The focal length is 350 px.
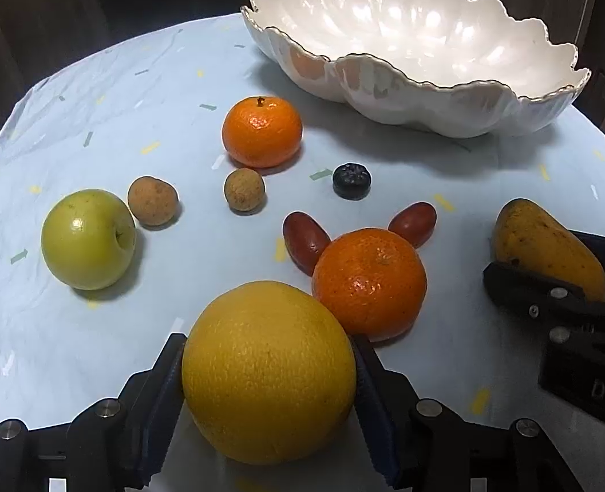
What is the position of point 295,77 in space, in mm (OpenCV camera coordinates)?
(-2, -106, 203)

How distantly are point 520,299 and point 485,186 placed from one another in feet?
0.308

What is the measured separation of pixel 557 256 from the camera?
0.124 meters

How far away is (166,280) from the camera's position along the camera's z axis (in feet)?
0.518

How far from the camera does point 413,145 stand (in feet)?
0.712

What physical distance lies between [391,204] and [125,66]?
12.32 inches

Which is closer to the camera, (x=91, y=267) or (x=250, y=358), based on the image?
(x=250, y=358)

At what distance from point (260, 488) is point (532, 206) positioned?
17.2cm

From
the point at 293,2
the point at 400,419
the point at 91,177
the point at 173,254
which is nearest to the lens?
the point at 400,419

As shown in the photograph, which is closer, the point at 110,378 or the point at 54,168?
the point at 110,378

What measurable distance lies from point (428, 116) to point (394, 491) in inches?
7.14

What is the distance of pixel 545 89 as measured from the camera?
0.718ft

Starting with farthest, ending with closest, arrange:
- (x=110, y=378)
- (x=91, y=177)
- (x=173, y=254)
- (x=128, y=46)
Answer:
(x=128, y=46)
(x=91, y=177)
(x=173, y=254)
(x=110, y=378)

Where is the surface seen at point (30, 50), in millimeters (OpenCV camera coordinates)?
(-455, -343, 397)

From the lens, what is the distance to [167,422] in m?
0.079

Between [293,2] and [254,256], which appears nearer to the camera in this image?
[254,256]

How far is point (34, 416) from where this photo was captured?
0.363 feet

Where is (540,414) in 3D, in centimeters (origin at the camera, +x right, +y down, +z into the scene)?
(10.5, 7.1, 11.4)

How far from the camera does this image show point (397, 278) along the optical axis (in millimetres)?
122

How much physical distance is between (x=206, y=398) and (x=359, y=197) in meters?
0.136

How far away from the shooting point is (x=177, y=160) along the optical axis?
0.210m

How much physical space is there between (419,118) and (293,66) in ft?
0.263

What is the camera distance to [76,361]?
129mm
